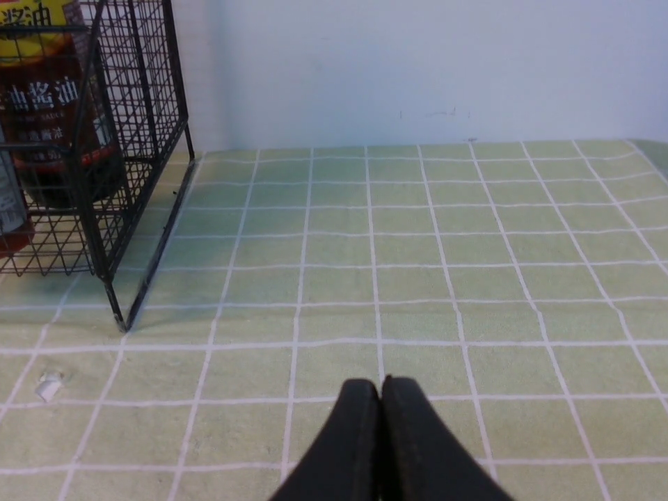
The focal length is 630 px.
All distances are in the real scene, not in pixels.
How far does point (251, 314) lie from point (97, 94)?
0.161 m

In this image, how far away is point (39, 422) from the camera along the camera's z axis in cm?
32.7

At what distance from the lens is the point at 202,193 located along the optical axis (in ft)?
1.722

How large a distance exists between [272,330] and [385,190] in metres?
0.189

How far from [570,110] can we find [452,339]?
0.313 metres

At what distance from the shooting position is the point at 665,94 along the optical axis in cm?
56.8

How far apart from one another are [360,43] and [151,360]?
0.323 m

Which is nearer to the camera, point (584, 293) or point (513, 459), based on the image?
point (513, 459)

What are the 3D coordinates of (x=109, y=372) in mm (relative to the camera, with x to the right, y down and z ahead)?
(-124, 68, 355)

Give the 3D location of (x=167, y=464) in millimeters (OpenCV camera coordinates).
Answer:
(-79, 102, 303)

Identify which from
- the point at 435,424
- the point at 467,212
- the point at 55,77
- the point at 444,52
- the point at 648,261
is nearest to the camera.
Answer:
the point at 435,424

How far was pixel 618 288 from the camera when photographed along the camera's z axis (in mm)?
400

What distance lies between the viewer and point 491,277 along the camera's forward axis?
416mm

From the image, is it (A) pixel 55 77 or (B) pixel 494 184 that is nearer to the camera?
(A) pixel 55 77

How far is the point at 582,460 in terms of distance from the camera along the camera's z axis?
0.963 feet

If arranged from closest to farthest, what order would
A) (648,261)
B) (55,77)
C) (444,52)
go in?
(55,77) → (648,261) → (444,52)

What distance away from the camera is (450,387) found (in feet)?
1.102

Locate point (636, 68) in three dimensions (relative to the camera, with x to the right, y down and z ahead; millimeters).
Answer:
(268, -161, 555)

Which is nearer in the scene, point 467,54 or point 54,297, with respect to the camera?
point 54,297

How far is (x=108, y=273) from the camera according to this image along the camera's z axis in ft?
1.176

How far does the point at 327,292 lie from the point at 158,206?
17.9cm

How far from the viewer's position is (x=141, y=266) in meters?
0.437

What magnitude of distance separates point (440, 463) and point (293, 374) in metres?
0.270
